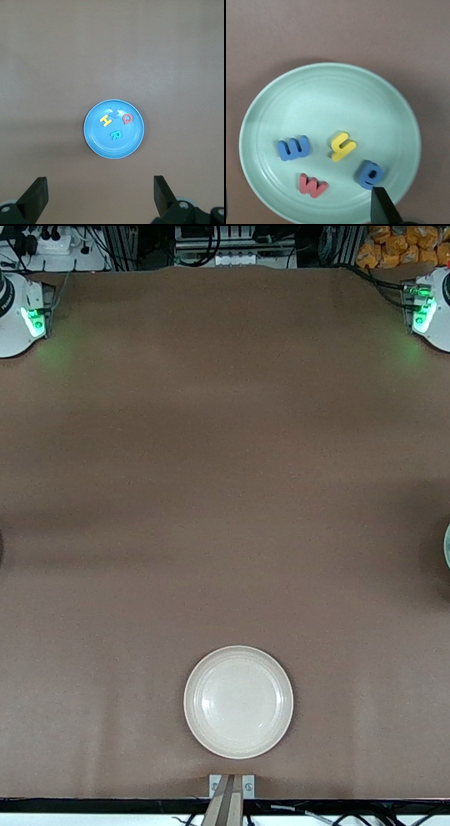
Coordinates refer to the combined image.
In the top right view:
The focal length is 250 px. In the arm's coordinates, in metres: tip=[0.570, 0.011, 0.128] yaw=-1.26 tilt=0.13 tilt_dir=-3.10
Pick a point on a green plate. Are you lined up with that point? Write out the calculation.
Green plate: pixel (326, 91)
Spot straight below the gripper: (310, 134)
Error right in the image ≈ 0.019 m
Error up in the image ≈ 0.053 m
Image right, in the arm's axes = (cos(yaw), sin(yaw)) = (cos(-1.26), sin(-1.26)) = (0.306, -0.952)
Image up, in the arm's axes = (-sin(yaw), cos(yaw)) = (0.952, 0.306)
Move = error right · image right + error up · image up = 0.019 · (0.306, -0.952) + 0.053 · (0.952, 0.306) = (0.056, -0.002) m
New position = tip + move = (0.570, 0.011) + (0.056, -0.002) = (0.626, 0.009) m
Length of the move = √(0.056² + (-0.002)²) = 0.056 m
Lined up (within 0.02 m)? 0.056 ≥ 0.02, so no
